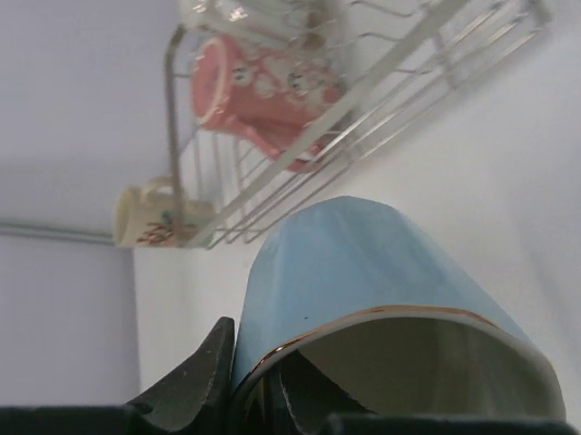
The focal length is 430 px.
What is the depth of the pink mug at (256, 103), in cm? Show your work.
Real span ≈ 9.0 cm
Edge pixels: (242, 137), (280, 50)
Span in the image = √((280 − 242)² + (137 − 50)²) = 95 px
Depth = focal length × real span ÷ span in the image = 430 × 9.0 ÷ 95 = 40.7 cm
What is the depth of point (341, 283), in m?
0.105
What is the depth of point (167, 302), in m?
0.822
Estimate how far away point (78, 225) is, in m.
1.019
